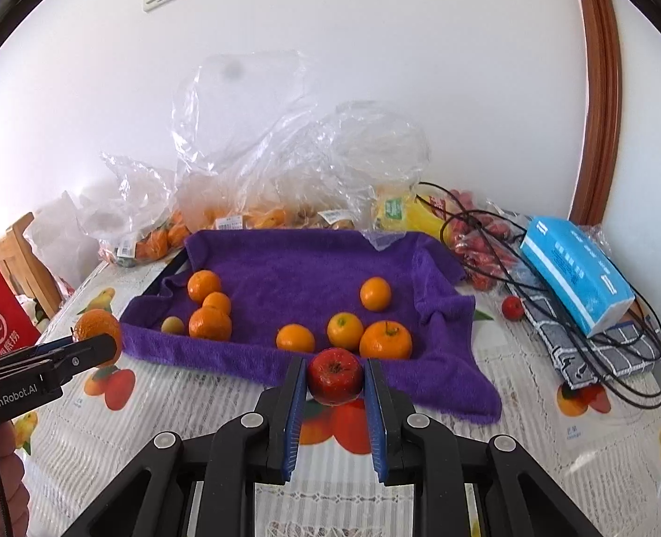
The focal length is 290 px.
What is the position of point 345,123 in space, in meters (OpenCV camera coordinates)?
(0.012, -0.121, 0.218)

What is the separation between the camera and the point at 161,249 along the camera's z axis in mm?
420

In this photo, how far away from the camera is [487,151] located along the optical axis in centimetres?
42.1

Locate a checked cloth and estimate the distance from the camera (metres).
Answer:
(564,344), 0.211 metres

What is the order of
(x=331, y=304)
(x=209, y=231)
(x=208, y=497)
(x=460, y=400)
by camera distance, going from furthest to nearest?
(x=209, y=231), (x=331, y=304), (x=460, y=400), (x=208, y=497)

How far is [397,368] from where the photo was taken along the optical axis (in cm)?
19.9

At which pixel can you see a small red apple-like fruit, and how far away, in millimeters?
(335, 375), 103 millimeters

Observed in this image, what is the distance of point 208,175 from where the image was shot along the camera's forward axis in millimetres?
238

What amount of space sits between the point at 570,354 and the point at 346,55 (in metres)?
0.495

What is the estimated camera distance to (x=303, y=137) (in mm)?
302

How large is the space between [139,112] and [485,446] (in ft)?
2.183

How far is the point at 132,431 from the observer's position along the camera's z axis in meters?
0.184

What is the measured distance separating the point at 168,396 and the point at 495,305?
14.16 inches

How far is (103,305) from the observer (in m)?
0.334

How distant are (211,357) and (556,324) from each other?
348 mm

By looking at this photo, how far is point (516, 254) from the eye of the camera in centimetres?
31.7

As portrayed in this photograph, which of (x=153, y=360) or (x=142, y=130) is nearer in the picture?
(x=153, y=360)

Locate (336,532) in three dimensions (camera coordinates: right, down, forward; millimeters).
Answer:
(3, 168, 127)

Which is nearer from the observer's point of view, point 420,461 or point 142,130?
point 420,461
